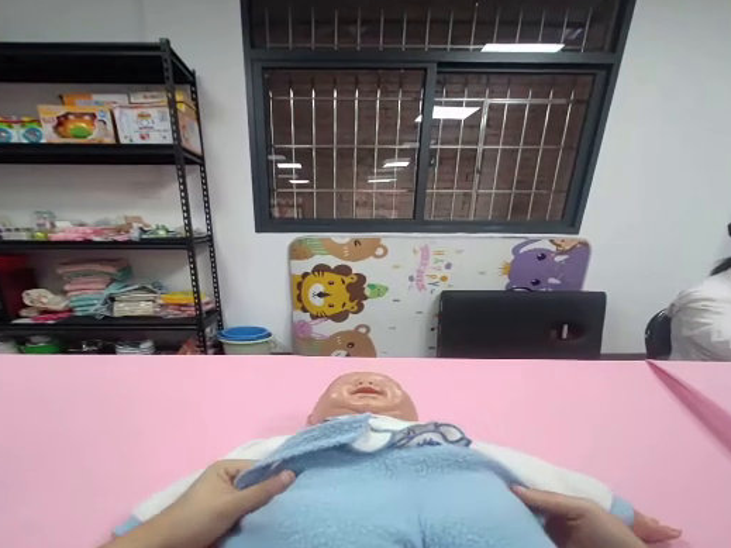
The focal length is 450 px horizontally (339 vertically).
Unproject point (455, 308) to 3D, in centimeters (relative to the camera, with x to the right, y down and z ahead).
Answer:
(48.0, 25.5, 246.6)

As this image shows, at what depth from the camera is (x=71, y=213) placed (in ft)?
7.274

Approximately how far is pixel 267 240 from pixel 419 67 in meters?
1.216

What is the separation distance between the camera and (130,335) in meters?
2.244

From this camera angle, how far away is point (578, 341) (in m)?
2.576

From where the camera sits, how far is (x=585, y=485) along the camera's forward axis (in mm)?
347

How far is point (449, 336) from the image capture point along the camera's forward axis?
2461mm

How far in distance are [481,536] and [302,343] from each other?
2165mm

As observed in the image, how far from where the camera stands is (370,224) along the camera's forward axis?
2.410 meters

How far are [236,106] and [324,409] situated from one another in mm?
2281

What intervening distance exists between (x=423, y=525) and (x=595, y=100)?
278.6 cm

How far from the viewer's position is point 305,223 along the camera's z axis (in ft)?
7.761

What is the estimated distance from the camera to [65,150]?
2.104m

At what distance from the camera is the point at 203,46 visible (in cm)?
220.6

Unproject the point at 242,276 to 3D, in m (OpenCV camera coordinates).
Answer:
(-0.655, 0.024, 2.375)

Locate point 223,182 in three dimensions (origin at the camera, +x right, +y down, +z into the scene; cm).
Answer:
(-69.4, -56.5, 228.7)

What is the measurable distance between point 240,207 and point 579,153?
5.739 ft
